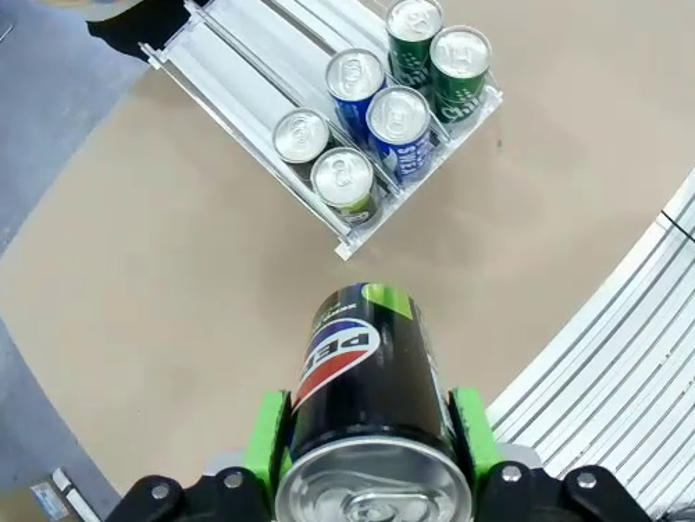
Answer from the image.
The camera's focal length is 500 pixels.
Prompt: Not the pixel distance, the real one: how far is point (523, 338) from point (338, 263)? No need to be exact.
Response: About 21 cm.

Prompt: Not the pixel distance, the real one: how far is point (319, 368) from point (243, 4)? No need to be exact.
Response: About 59 cm.

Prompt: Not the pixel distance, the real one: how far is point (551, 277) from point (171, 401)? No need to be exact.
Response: About 45 cm.

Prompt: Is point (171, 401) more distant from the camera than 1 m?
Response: no

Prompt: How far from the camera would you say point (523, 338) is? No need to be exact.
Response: I'd say 50 cm.

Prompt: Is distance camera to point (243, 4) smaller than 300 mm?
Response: no

